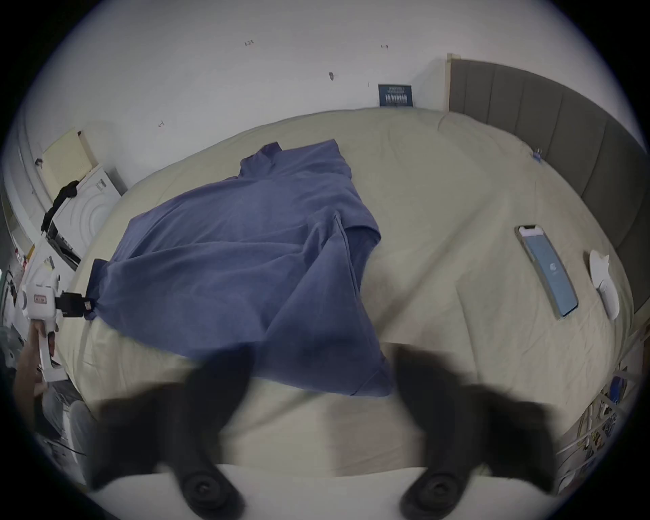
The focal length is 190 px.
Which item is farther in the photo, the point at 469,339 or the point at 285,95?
the point at 285,95

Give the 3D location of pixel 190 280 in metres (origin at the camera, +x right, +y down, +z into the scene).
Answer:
(-0.191, 0.028, 0.229)

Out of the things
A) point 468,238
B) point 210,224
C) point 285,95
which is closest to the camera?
point 468,238

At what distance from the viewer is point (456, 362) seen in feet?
0.392

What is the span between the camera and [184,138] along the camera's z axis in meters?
0.761

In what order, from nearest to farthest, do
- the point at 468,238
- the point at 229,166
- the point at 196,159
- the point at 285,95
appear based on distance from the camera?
the point at 468,238 → the point at 229,166 → the point at 196,159 → the point at 285,95

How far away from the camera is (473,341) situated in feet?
0.411

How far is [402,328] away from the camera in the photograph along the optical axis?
0.482 ft

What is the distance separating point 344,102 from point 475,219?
0.900 metres

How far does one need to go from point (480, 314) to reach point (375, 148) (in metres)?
0.350

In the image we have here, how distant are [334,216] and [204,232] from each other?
198 millimetres

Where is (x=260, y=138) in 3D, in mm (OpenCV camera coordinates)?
(-219, -411, 545)

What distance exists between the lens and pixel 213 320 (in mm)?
203

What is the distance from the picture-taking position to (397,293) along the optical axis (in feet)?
0.544

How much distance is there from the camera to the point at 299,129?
1.737 feet

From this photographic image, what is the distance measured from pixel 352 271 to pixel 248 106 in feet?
3.324

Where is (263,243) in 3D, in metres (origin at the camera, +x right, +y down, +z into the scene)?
(-0.070, -0.019, 0.213)

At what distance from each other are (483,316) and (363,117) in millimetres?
671

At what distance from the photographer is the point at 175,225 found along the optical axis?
28.6cm

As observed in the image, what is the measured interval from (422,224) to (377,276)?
0.302 feet

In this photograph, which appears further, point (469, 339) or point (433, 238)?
point (433, 238)

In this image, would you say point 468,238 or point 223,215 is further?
point 223,215

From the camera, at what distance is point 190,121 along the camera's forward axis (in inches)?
27.17
